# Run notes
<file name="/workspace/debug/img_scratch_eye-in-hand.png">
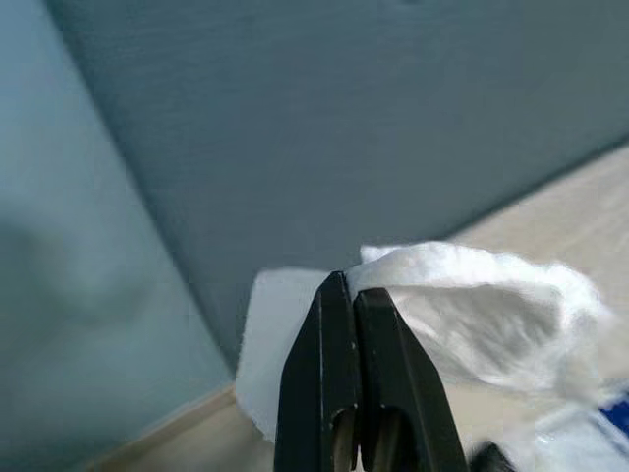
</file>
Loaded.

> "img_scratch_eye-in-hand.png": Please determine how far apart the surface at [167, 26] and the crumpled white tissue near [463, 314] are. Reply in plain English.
Straight-line distance, the surface at [167, 26] to the crumpled white tissue near [463, 314]: 25.0 cm.
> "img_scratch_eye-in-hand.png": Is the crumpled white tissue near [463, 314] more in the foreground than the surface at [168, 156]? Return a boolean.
true
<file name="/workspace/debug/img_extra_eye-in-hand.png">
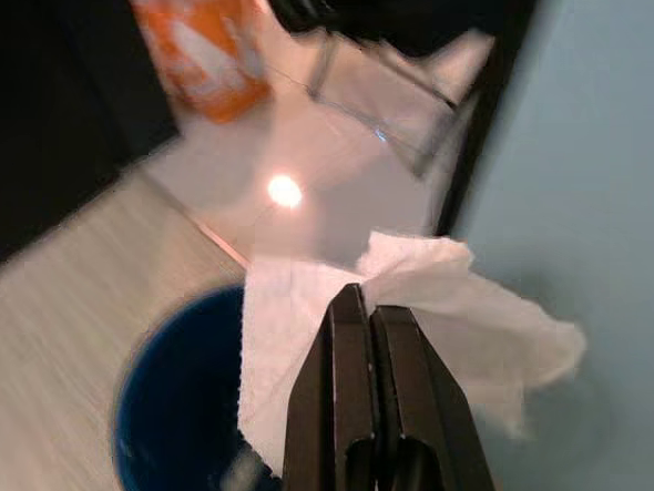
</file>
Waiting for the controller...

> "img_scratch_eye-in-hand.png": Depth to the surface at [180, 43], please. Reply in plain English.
The depth at the surface at [180, 43] is 26.2 cm.
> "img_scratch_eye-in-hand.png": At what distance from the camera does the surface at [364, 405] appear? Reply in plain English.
The camera sees the surface at [364, 405] at a depth of 6.8 cm.
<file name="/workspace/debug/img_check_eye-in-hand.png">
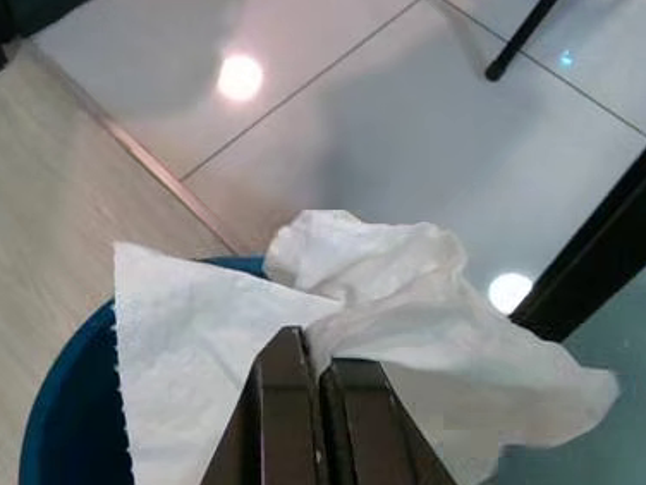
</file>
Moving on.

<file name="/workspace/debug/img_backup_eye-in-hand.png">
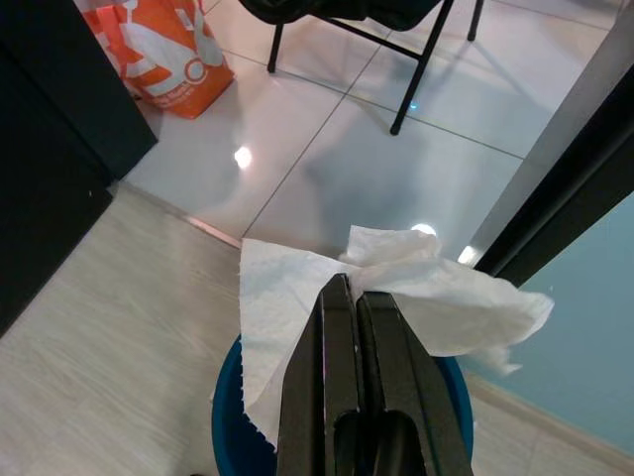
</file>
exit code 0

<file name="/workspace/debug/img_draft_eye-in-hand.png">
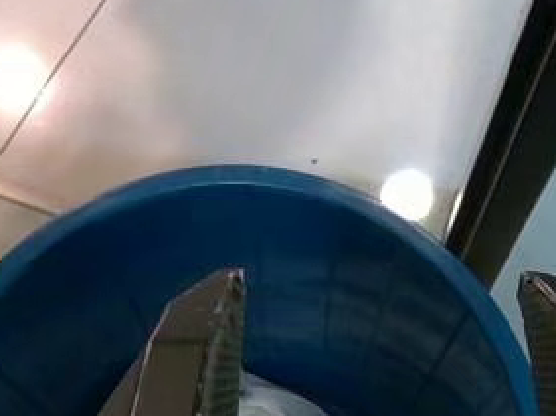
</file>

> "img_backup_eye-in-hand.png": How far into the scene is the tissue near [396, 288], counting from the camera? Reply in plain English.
Measured from the camera, the tissue near [396, 288] is 10.2 cm away.
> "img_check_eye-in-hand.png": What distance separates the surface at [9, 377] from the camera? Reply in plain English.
The range from the camera to the surface at [9, 377] is 76.3 cm.
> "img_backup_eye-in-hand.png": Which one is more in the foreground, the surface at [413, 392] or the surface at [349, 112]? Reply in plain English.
Of the surface at [413, 392] and the surface at [349, 112], the lower depth value goes to the surface at [413, 392].
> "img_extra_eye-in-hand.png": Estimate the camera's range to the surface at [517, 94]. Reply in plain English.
The camera sees the surface at [517, 94] at a depth of 21.7 cm.
